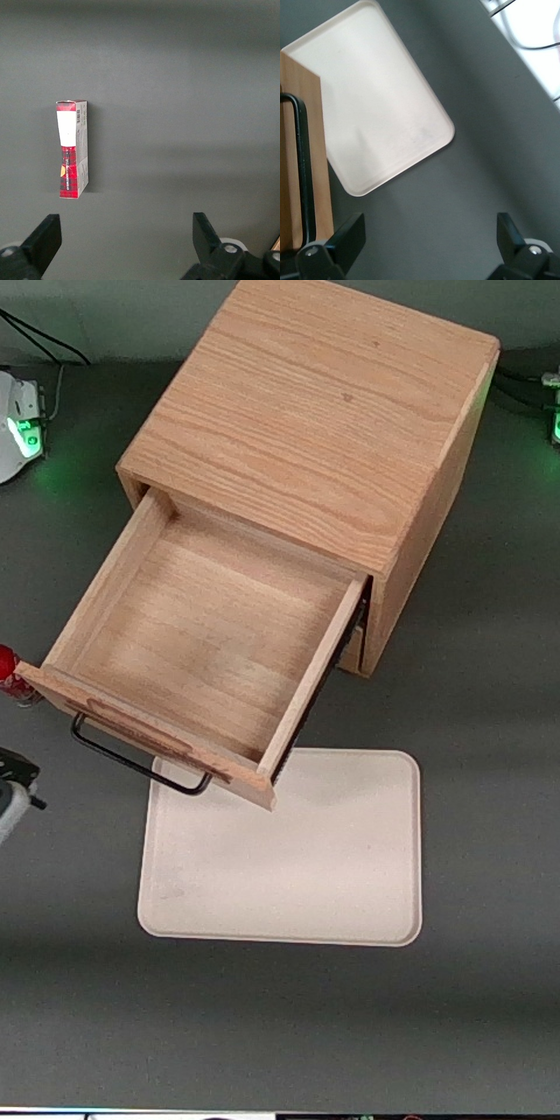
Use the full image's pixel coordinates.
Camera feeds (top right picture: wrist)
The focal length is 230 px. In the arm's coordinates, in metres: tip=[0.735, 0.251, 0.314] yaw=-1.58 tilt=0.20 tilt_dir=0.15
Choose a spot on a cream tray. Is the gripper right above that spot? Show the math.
Cream tray: pixel (373, 105)
Going straight down, the gripper lands at: (444, 176)
Offset right in the image: about -0.152 m
Offset up in the image: about 0.158 m
Image right, in the arm's axes = (cos(yaw), sin(yaw)) = (cos(-1.58), sin(-1.58)) = (-0.009, -1.000)
Image up, in the arm's axes = (-sin(yaw), cos(yaw)) = (1.000, -0.009)
Move = offset right * image right + offset up * image up = -0.152 * (-0.009, -1.000) + 0.158 * (1.000, -0.009) = (0.159, 0.151) m
New position = tip + move = (0.735, 0.251) + (0.159, 0.151) = (0.894, 0.402) m
Distance to move = sqrt(0.159^2 + 0.151^2) = 0.219 m
Lined up (within 0.02 m)? 0.219 >= 0.02, so no
